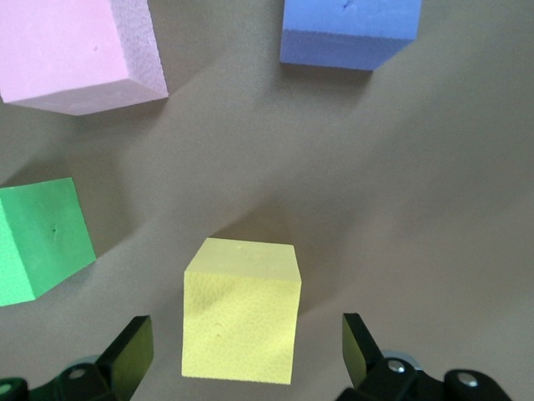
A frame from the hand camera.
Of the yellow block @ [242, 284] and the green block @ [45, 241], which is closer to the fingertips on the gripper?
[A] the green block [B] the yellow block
[B]
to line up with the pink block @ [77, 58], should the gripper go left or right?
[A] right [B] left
[B]
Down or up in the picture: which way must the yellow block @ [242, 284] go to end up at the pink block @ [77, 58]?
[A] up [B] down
[A]
